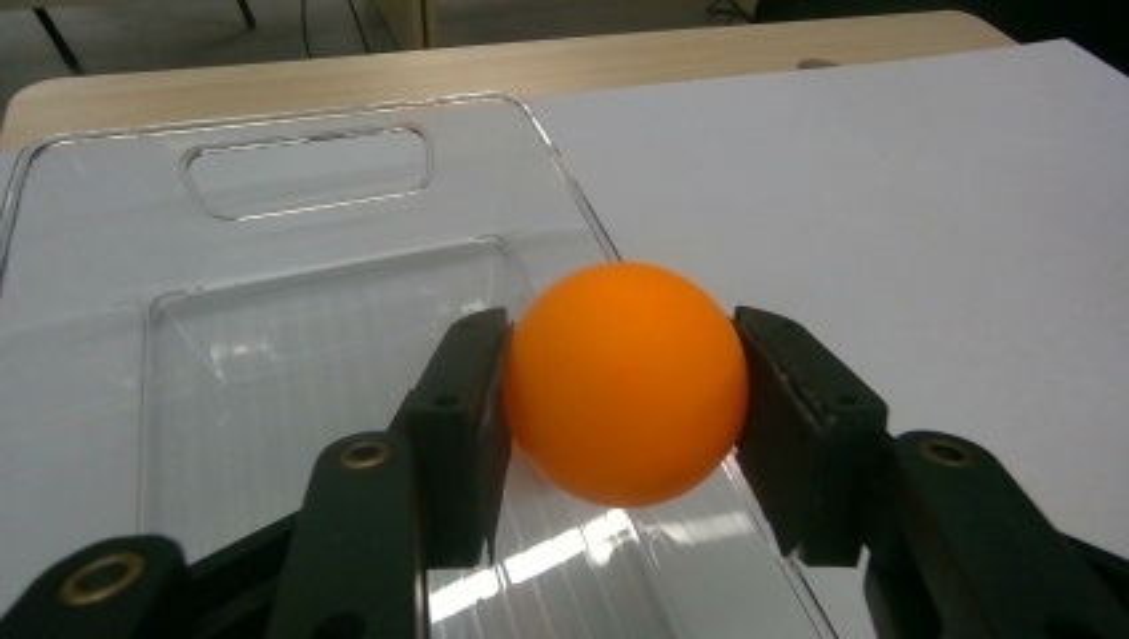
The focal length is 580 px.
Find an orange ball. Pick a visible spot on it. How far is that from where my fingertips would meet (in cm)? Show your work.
Where the fingertips would meet: at (614, 358), depth ≈ 11.4 cm
Orange ball: at (624, 384), depth ≈ 7.1 cm
Forward = object depth − fingertip depth = 7.1 − 11.4 = -4.3 cm
Right of the fingertips ≈ -0.2 cm
Down from the fingertips ≈ 0.1 cm
Straight-line distance = √(forward² + right² + down²) = √((-4.3)² + (-0.2)² + 0.1²) = 4.3 cm
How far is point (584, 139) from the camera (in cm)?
33.4
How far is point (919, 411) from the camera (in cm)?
25.2
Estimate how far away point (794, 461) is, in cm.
7.1
